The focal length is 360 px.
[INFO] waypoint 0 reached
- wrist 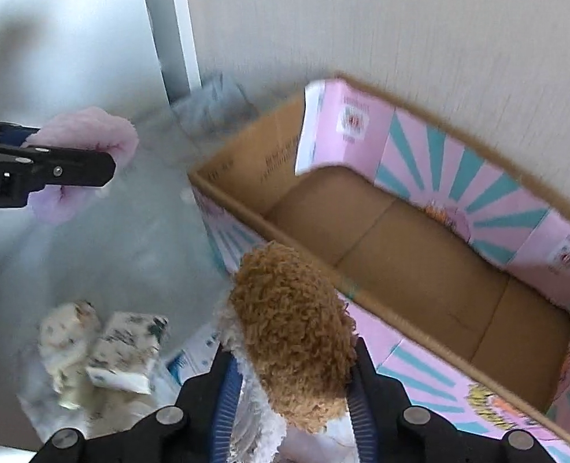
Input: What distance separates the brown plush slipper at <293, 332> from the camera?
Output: 10.4 centimeters.
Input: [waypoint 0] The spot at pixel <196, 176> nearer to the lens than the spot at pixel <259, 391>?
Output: Nope.
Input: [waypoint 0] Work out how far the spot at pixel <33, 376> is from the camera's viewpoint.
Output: 27.9 centimeters.
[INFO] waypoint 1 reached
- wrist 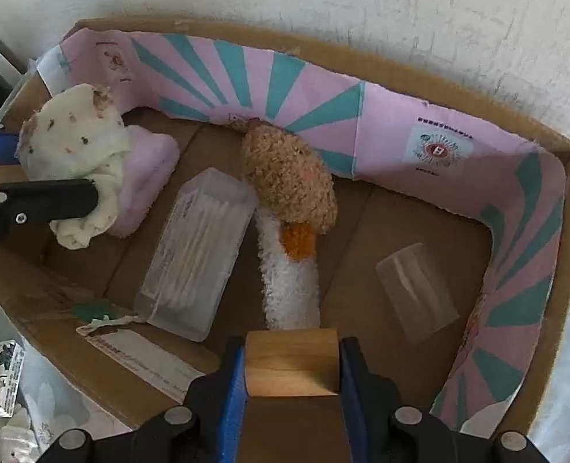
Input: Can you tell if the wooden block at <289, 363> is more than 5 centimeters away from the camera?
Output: Yep.
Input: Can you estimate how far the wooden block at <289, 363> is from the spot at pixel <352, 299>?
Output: 10.9 centimeters.
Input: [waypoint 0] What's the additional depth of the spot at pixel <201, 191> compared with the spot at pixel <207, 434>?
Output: 19.3 centimeters.
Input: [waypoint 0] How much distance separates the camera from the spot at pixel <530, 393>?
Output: 23.5 centimeters.
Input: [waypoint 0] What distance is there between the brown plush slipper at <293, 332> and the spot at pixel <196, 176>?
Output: 18.9 centimeters.
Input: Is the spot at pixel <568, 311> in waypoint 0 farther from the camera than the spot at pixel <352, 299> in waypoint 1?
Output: Yep.
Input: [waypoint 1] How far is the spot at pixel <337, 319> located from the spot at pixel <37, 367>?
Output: 25.8 centimeters.
